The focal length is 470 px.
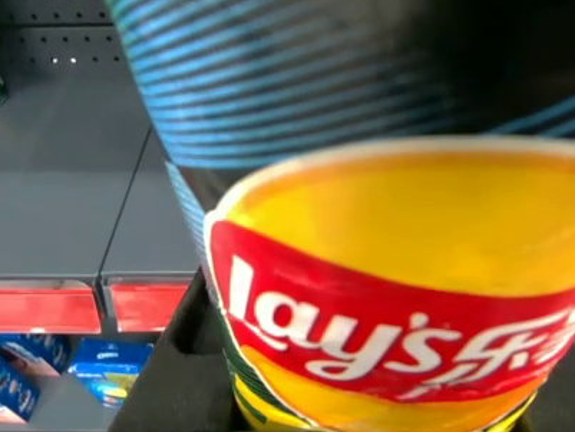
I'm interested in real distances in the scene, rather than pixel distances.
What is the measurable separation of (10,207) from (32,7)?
23.7 cm

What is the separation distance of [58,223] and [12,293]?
0.070m

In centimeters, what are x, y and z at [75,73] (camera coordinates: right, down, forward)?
(-25.5, -17.1, 58.5)

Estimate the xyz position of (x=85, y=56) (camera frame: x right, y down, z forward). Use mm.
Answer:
(-237, -187, 572)

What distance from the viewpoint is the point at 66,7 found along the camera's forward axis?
1.740ft

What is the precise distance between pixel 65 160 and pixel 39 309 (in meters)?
0.158

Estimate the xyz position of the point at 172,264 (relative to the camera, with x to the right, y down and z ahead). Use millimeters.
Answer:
(-94, 40, 393)

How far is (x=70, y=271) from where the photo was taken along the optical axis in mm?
393

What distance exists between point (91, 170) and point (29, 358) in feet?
1.422

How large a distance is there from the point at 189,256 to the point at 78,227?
0.358ft

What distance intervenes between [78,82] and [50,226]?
8.86 inches

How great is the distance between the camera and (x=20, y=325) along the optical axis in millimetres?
408

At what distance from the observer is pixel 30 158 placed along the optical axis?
1.604 feet

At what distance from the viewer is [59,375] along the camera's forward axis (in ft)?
2.596

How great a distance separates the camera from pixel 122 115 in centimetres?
53.0

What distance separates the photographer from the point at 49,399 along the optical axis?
2.523ft

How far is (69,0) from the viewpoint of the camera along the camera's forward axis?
52.5cm

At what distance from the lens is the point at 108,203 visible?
443 mm
